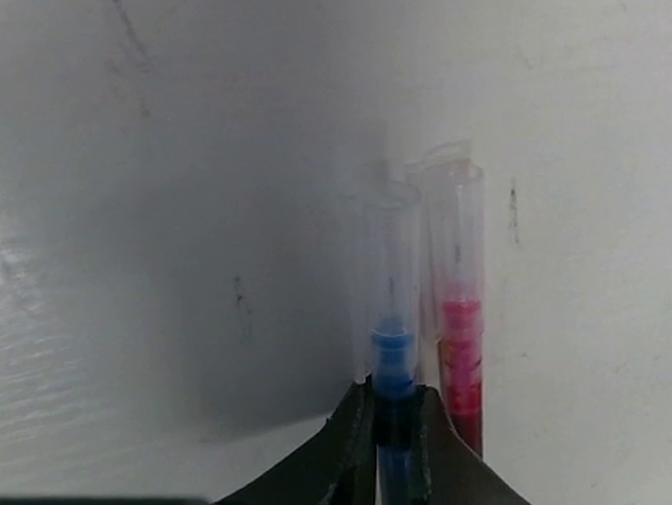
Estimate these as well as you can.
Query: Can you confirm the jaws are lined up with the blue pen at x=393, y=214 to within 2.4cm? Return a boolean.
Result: false
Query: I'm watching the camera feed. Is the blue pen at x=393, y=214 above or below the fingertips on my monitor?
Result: above
